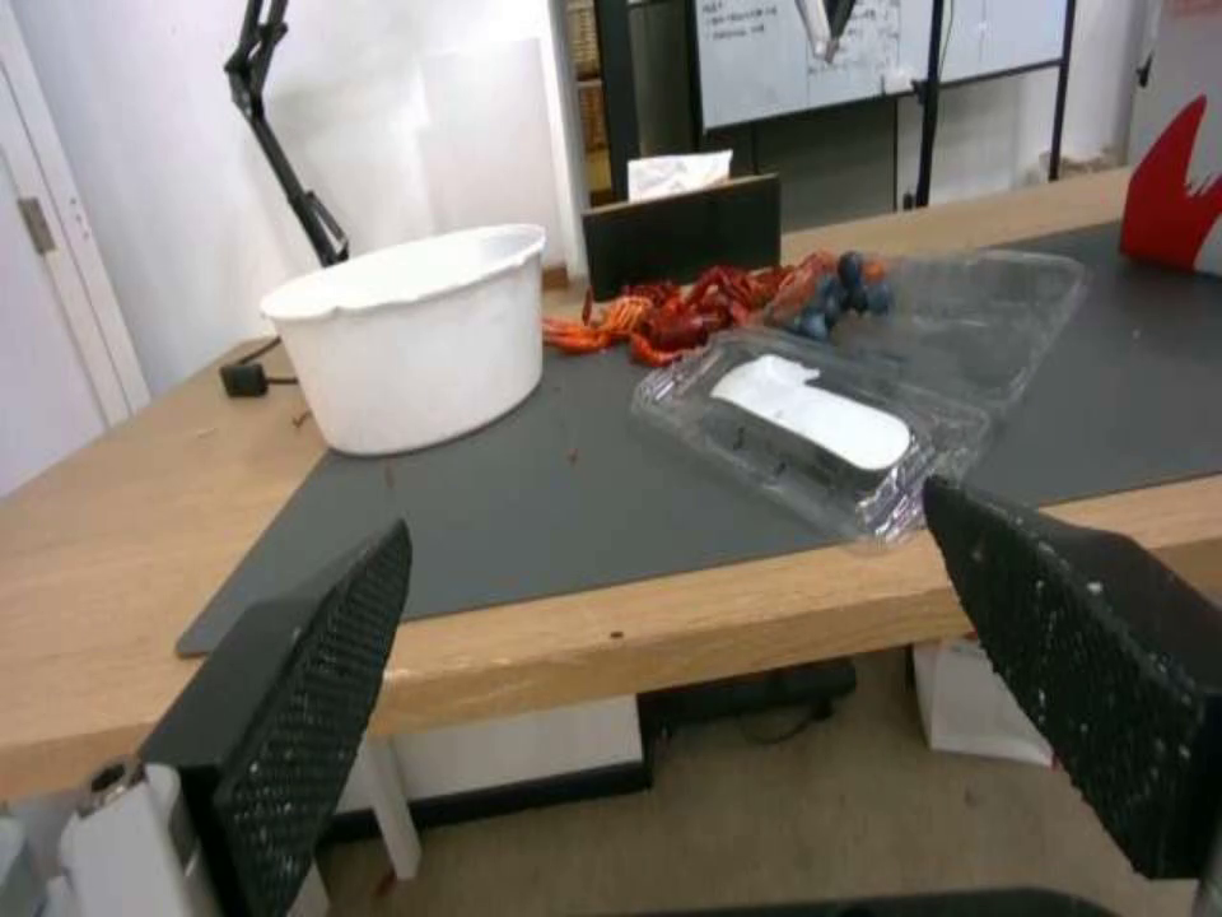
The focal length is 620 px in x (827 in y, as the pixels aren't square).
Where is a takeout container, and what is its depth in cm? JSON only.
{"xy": [414, 341], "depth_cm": 42.0}
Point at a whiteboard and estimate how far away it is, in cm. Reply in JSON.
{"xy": [761, 71], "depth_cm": 235.7}
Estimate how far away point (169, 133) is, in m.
0.823
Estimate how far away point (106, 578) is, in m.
0.385
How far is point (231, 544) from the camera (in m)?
0.393
